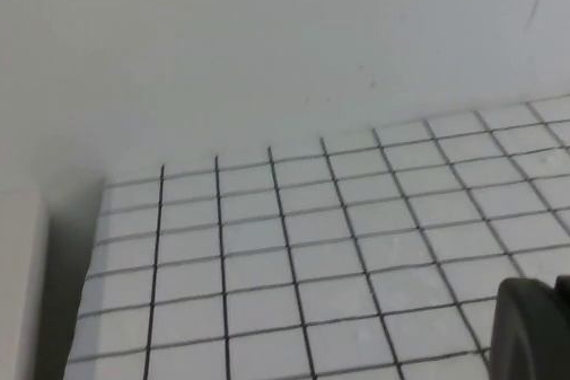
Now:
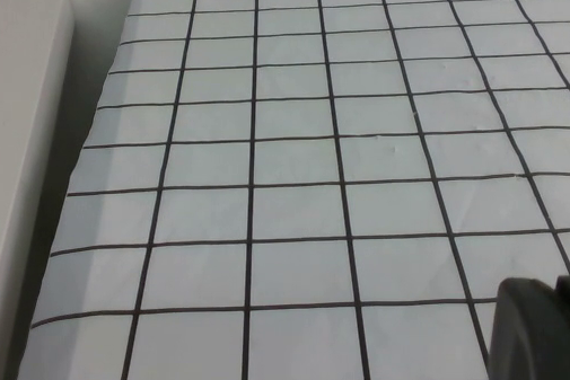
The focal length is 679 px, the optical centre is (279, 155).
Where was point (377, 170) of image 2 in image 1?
[341, 361]
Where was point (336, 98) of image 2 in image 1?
[298, 285]
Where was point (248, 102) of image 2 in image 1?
[217, 297]
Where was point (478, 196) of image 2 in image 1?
out of view
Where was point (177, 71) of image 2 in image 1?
[150, 271]
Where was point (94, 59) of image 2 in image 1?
[70, 248]
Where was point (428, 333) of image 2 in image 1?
out of view
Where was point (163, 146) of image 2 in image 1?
[141, 355]
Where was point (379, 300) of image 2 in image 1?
out of view
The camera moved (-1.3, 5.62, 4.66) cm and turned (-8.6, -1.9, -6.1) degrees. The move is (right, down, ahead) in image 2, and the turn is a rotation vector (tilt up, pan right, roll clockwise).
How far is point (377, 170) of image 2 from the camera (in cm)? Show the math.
Match in image 1: (341, 361)
Lens distortion: small
Corrected for the turn = (341, 361) rotated by (8.6, 1.9, 6.1) degrees = (345, 261)
Disparity in y = 261 − 170 = 91 px
Pixels from centre = 261 − 155 = 106 px
Depth = (focal length × move down − pixels from centre × move ahead) ÷ disparity = (679 × 5.62 − 106 × 4.66) ÷ 91 = (3815.98 − 493.96) ÷ 91 = 3322.02 ÷ 91 = 36.5 cm
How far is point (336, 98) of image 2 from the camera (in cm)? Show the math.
Match in image 1: (298, 285)
Lens distortion: small
Corrected for the turn = (298, 285) rotated by (8.6, 1.9, 6.1) degrees = (312, 184)
Disparity in y = 184 − 98 = 86 px
Pixels from centre = 184 − 155 = 29 px
Depth = (focal length × move down − pixels from centre × move ahead) ÷ disparity = (679 × 5.62 − 29 × 4.66) ÷ 86 = (3815.98 − 135.14) ÷ 86 = 3680.84 ÷ 86 = 42.8 cm
